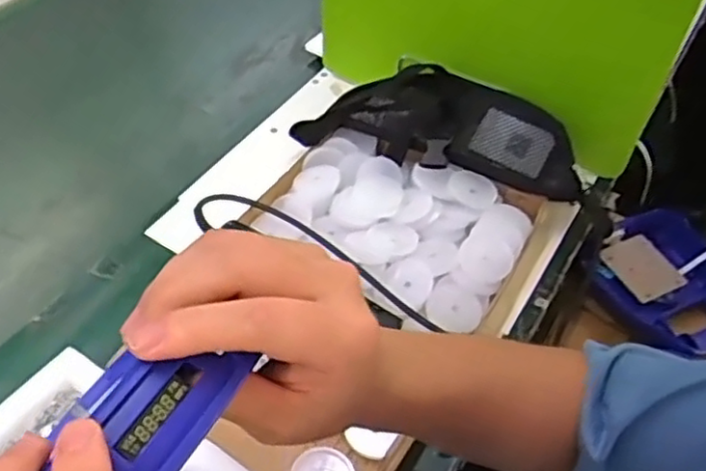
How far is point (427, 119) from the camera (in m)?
0.716
